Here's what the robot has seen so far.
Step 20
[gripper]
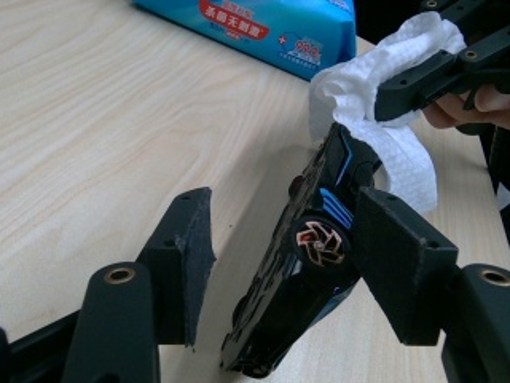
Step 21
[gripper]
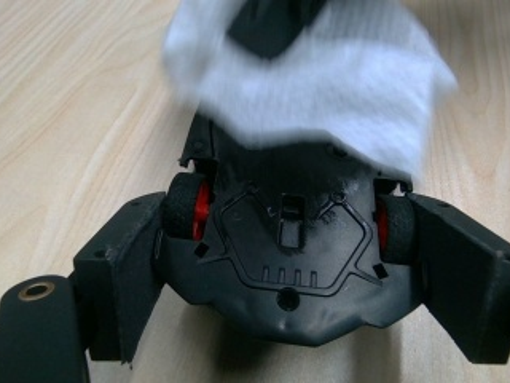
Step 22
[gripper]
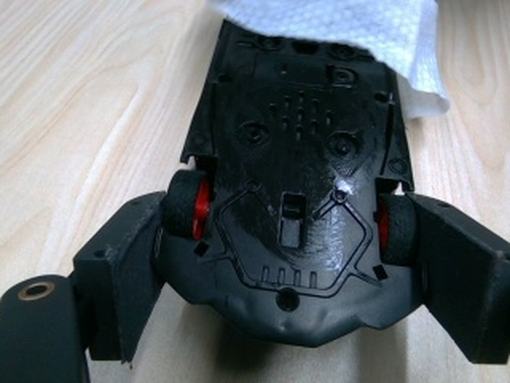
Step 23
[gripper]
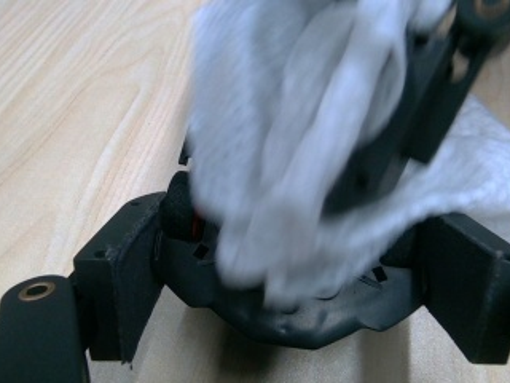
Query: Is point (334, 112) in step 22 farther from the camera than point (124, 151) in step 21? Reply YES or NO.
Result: NO
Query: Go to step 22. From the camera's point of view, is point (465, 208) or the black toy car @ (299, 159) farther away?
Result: point (465, 208)
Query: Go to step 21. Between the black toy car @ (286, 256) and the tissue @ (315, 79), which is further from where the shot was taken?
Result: tissue
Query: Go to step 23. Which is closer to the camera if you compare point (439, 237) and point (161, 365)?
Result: point (439, 237)
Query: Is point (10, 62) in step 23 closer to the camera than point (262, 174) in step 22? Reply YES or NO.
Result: NO
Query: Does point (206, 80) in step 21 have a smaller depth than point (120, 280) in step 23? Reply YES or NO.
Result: NO
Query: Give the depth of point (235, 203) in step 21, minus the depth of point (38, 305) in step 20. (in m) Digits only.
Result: -0.045
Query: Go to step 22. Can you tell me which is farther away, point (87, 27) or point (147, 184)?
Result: point (87, 27)
